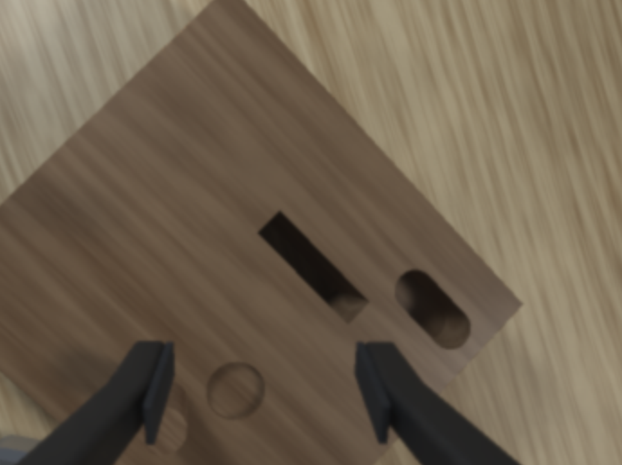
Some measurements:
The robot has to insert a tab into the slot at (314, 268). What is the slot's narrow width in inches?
0.6

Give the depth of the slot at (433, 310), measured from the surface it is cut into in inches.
1.0

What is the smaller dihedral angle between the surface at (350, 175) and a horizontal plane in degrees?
0

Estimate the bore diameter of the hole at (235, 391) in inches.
1.0

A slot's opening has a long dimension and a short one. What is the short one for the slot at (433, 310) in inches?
0.8

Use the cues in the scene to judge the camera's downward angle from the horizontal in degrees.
77

